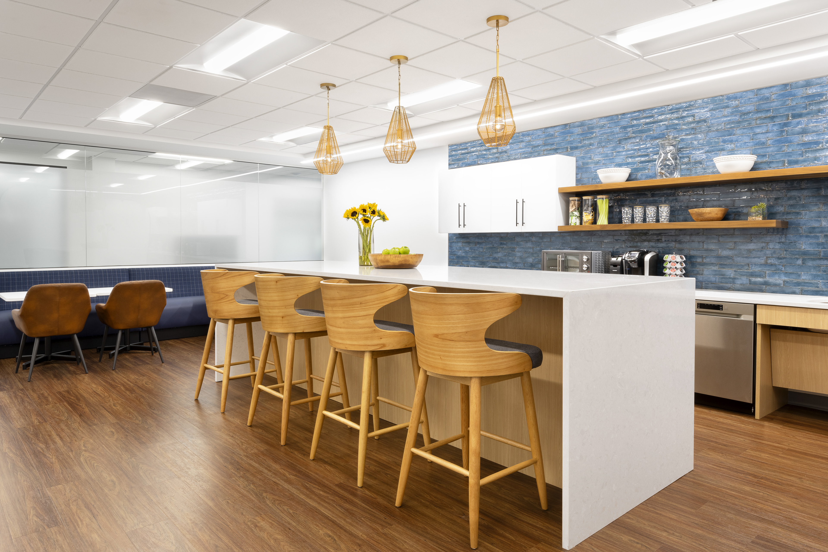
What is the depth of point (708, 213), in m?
4.56
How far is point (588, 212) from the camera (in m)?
5.42
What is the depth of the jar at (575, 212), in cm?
551.5
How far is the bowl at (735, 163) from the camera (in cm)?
448.9
